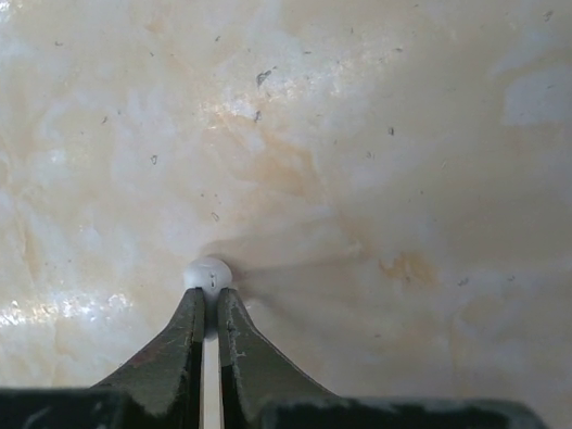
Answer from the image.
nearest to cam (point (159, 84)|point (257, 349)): point (257, 349)
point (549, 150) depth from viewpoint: 12.9 centimetres
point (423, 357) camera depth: 15.0 centimetres
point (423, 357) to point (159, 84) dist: 12.1 centimetres
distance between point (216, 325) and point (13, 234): 12.1 centimetres
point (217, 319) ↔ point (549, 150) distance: 9.5 centimetres
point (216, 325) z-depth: 10.9 centimetres
